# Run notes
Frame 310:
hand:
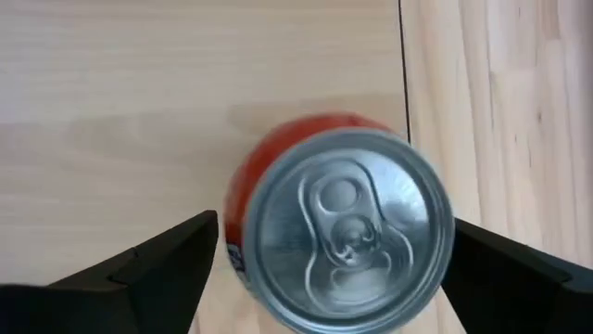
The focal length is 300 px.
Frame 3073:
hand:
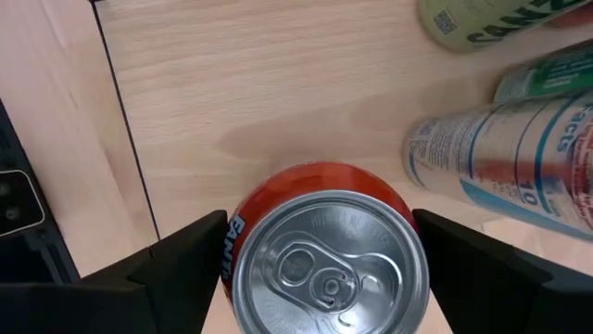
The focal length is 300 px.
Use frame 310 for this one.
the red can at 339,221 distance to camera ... 8.0 cm.
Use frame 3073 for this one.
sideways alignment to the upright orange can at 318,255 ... Left by 0.3 cm.
